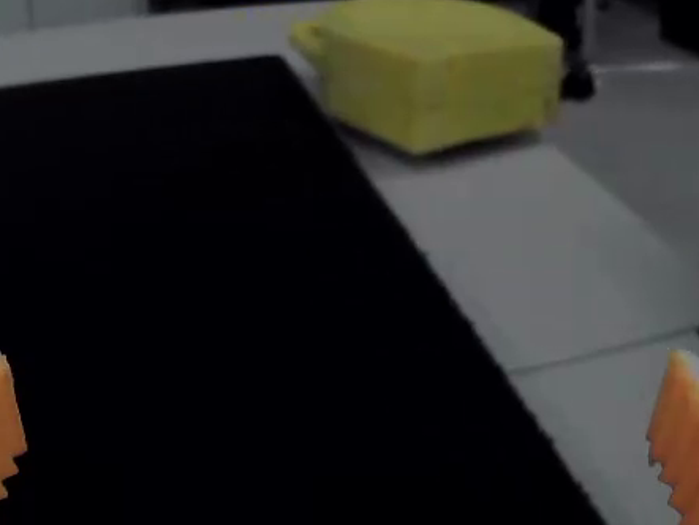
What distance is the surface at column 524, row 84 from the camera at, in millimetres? 690 mm
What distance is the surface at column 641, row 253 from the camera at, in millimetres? 588 mm
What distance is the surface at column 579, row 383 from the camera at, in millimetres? 464 mm
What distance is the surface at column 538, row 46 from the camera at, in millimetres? 680 mm
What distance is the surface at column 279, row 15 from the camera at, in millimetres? 1088 mm
